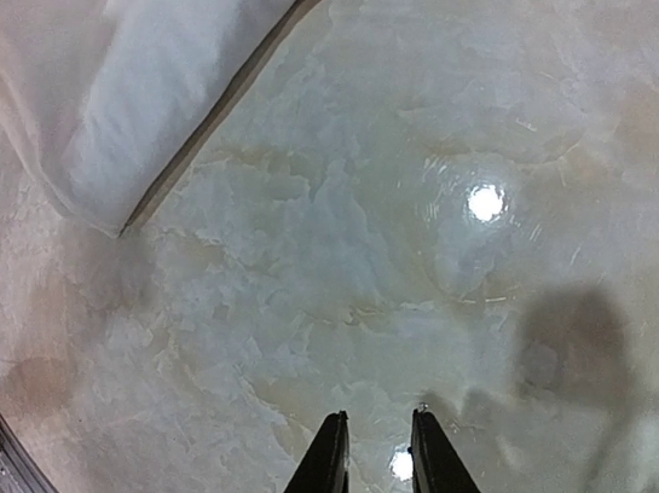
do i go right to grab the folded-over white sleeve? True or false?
false
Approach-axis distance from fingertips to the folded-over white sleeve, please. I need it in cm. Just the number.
14.4
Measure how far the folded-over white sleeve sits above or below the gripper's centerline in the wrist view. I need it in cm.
8.7 up
